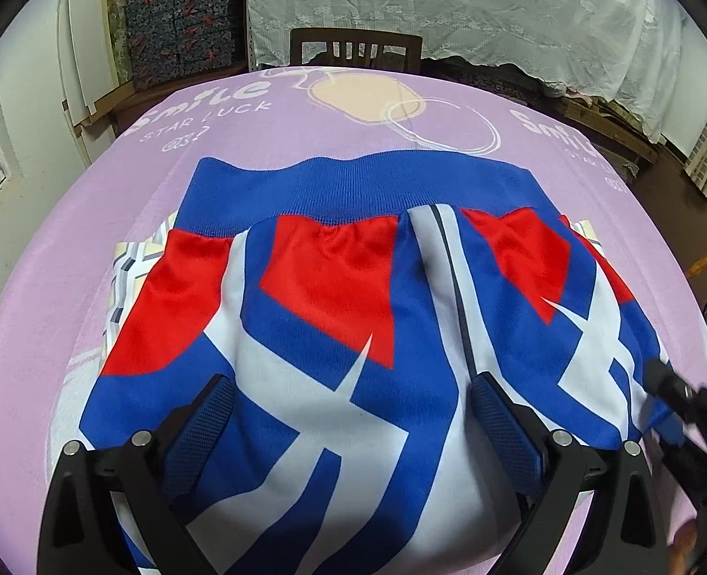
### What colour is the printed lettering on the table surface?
The lettering is white.

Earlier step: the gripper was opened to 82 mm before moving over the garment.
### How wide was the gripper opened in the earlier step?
It was opened to 82 mm.

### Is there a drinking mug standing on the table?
No, there is no mug on the table.

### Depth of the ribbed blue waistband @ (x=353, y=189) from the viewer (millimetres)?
Estimated at 142 mm.

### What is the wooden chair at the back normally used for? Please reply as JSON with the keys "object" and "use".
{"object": "wooden chair", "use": "sitting on"}

